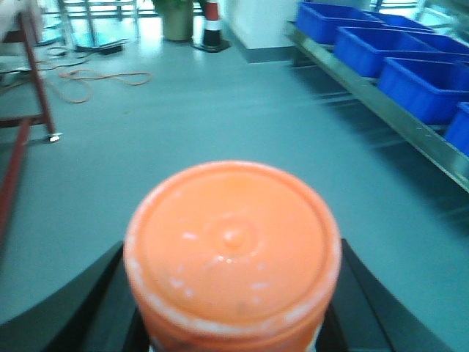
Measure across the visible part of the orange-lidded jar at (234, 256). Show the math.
Actual size ≈ 5.3 cm
Endpoints: (124, 256), (341, 256)
Size in pixels = 341 - 124 = 217 px
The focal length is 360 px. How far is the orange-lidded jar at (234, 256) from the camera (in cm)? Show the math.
Distance from the camera = focal length · actual size / size in pixels = 360 · 5.3 / 217 = 8.8 cm
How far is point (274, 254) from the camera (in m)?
0.091
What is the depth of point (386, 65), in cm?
170.5
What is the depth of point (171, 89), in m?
2.299
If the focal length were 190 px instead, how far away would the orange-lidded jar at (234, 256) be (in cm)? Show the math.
Distance from the camera = focal length · actual size / size in pixels = 190 · 5.3 / 217 = 4.6 cm
